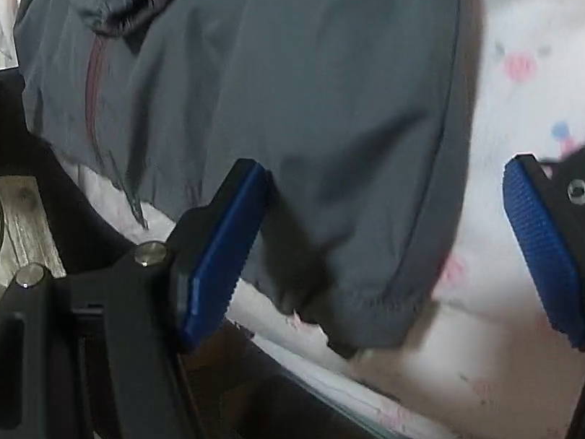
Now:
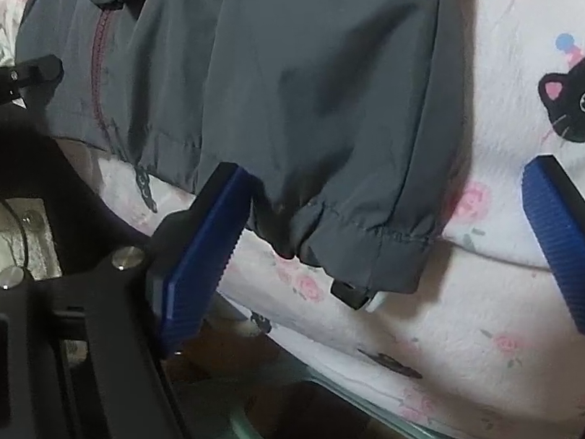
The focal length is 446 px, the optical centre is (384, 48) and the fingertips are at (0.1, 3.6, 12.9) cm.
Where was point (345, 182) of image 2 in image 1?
[346, 258]
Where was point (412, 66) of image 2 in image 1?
[416, 166]
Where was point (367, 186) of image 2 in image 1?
[366, 265]
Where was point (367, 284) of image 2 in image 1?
[360, 343]
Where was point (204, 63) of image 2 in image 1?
[207, 117]
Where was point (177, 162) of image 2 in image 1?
[175, 201]
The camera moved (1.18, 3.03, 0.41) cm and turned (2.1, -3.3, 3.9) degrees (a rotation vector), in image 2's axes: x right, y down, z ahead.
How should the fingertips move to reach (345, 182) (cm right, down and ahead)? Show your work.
Match in image 1: (346, 258)
Lens distortion: too large to triangulate
Estimated depth ~ 11.8 cm
Right of the camera ~ -1.1 cm
Down from the camera ~ 3.7 cm
Offset = (right, down, depth) - fingertips = (-1.1, 3.7, 11.8) - (0.1, 3.6, 12.9) = (-1.2, 0.1, -1.1) cm
Between the fingers? yes
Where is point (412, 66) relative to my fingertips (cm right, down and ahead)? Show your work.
Match in image 1: (416, 166)
Lens distortion: small
With the camera's turn undone = (416, 166) rotated by (-2.1, 3.3, -3.9) degrees = (451, 181)
Parallax in y = 181 - 66 = 115 px
Pixels from centre = 181 - 48 = 133 px
Depth = (focal length * move down - pixels from centre * move ahead) / parallax = (446 * 3.03 - 133 * 0.41) / 115 = (1351.38 - 54.53) / 115 = 1296.85 / 115 = 11.3 cm
Right of the camera = (x - centre x) * depth / focal length = (412 - 384) * 11.3 / 446 = 0.7 cm
Down from the camera = (y - centre y) * depth / focal length = (66 - 48) * 11.3 / 446 = 0.5 cm
Offset = (right, down, depth) - fingertips = (0.7, 0.5, 11.3) - (0.1, 3.6, 12.9) = (0.6, -3.1, -1.6) cm
Between the fingers? no
